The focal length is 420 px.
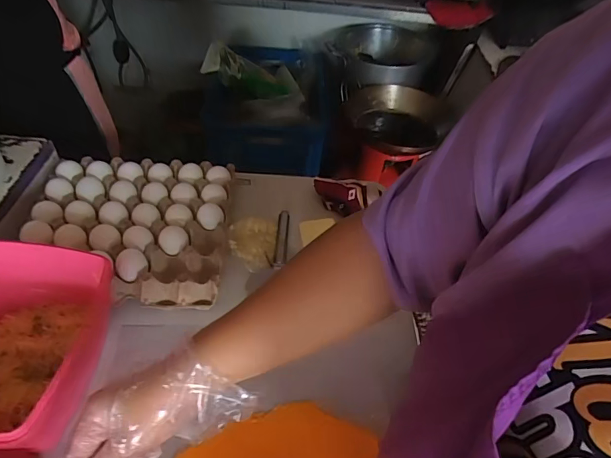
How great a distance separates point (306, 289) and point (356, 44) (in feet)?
4.27

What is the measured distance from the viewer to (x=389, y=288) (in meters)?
0.37

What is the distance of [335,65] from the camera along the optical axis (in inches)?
51.79

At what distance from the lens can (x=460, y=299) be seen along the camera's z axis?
9.01 inches

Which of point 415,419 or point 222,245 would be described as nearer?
point 415,419

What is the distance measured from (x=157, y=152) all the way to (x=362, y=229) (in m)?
1.55

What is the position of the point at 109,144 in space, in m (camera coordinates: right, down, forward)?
(-0.426, -0.183, 0.914)

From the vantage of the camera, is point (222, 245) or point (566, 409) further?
point (222, 245)

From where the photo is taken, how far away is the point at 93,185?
66.3cm

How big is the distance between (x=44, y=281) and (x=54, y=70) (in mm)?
469

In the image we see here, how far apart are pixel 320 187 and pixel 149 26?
0.94m

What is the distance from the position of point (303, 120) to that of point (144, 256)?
690 millimetres

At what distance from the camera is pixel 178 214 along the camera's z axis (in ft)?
2.10

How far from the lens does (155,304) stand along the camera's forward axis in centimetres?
57.2

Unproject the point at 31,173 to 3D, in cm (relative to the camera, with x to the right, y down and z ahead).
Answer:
(-42.9, -8.7, 66.0)

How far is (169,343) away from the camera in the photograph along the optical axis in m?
0.56

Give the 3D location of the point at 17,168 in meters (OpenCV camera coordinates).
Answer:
(-0.446, -0.094, 0.652)

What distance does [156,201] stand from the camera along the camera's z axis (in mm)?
661

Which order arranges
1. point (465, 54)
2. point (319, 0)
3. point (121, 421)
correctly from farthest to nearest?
point (465, 54) > point (319, 0) > point (121, 421)

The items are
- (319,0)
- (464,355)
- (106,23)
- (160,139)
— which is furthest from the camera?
(160,139)

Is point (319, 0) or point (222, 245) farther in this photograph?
point (319, 0)

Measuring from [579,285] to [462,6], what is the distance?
1.14 meters

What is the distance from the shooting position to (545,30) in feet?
3.75
